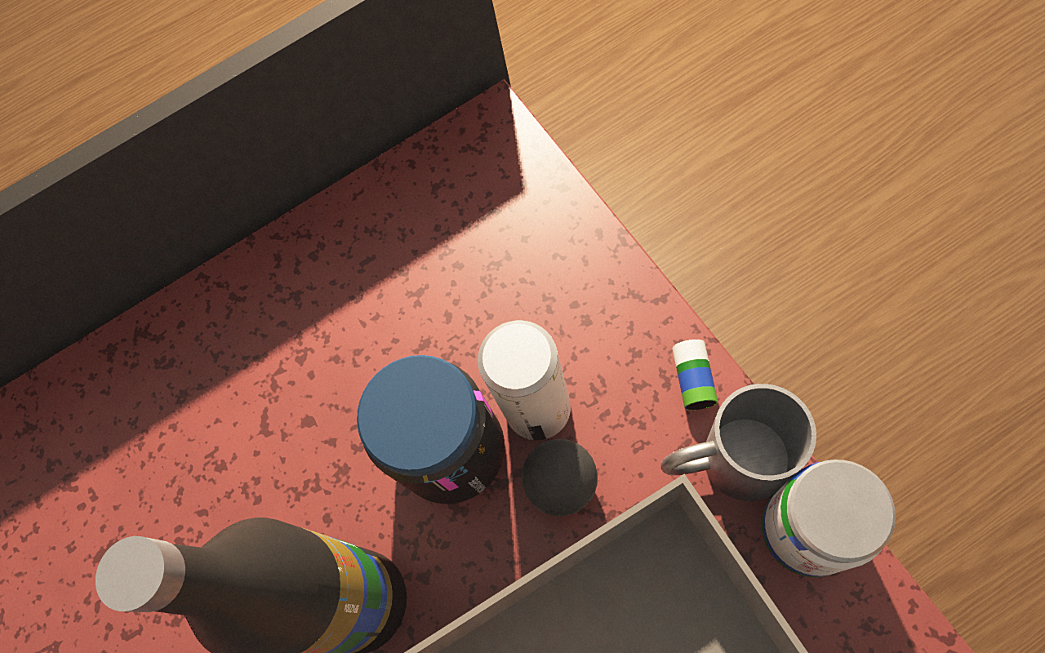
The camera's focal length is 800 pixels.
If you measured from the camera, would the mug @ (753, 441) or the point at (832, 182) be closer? Looking at the mug @ (753, 441) and the point at (832, 182), the camera sits closer to the mug @ (753, 441).
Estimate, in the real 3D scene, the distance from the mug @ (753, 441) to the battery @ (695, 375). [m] Between the mug @ (753, 441) and the battery @ (695, 375), the distance is 0.068 m.
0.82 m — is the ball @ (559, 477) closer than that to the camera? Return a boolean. true
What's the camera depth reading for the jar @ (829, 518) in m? The range from the camera to the jar @ (829, 518) is 0.489 m.
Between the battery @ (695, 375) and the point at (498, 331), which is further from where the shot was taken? For the point at (498, 331) versus the battery @ (695, 375), the deeper object is the battery @ (695, 375).
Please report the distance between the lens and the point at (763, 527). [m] The range from the camera to the point at (763, 527) is 0.578 m.
